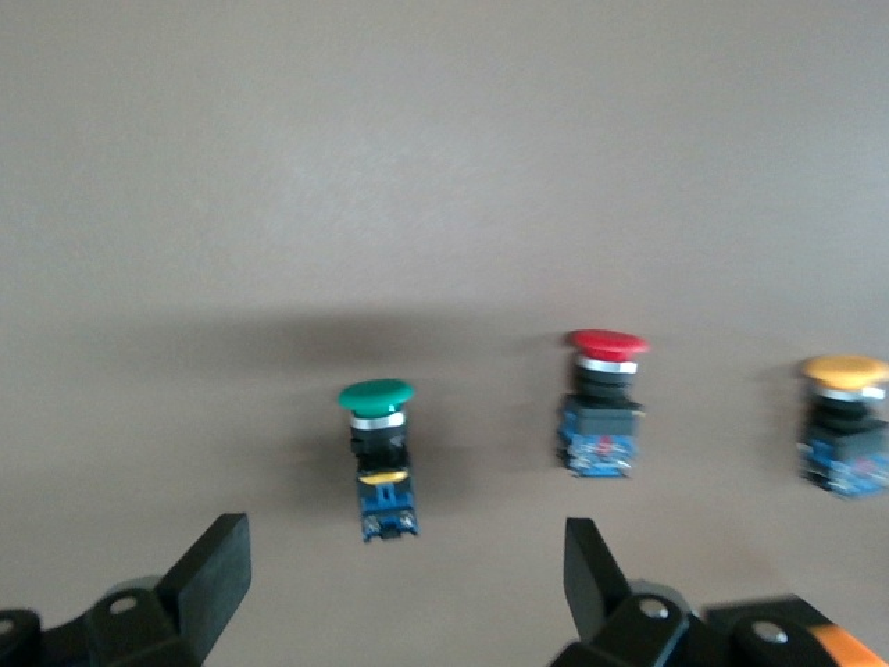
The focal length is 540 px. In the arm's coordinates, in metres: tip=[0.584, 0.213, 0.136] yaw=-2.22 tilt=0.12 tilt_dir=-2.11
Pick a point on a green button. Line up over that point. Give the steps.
Green button: pixel (378, 453)
Going straight down, the gripper lands at: (397, 429)
Gap right in the image ≈ -0.010 m
Gap up in the image ≈ -0.012 m
Image right, in the arm's axes = (cos(yaw), sin(yaw)) = (cos(-2.22), sin(-2.22)) = (-0.605, -0.797)
Image up, in the arm's axes = (-sin(yaw), cos(yaw)) = (0.797, -0.605)
Move = gap right × image right + gap up × image up = -0.010 × (-0.605, -0.797) + (-0.012) × (0.797, -0.605) = (-0.004, 0.015) m
Target = tip + move = (0.584, 0.213) + (-0.004, 0.015) = (0.580, 0.228) m
Length of the move = √((-0.004)² + 0.015²) = 0.016 m
Lined up to begin with (within 0.02 m)? 0.016 < 0.02, so yes
